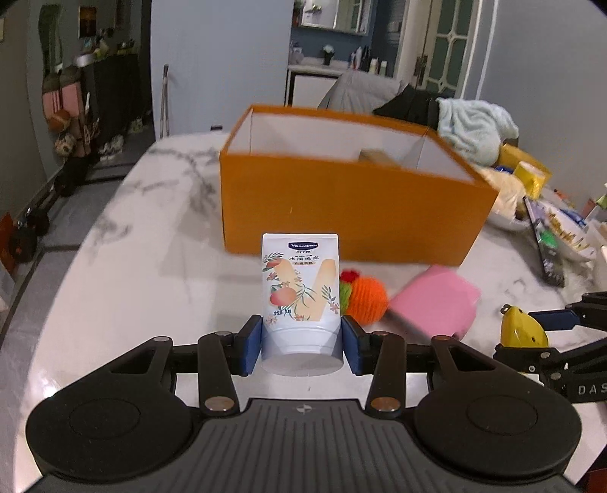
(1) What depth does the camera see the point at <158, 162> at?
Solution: 40.7 cm
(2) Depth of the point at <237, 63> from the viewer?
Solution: 122.0 cm
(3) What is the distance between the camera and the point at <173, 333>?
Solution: 19.8 cm
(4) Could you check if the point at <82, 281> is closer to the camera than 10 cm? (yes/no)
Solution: no
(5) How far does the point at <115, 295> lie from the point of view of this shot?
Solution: 21.1 cm
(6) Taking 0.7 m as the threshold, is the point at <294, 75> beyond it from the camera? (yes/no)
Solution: yes
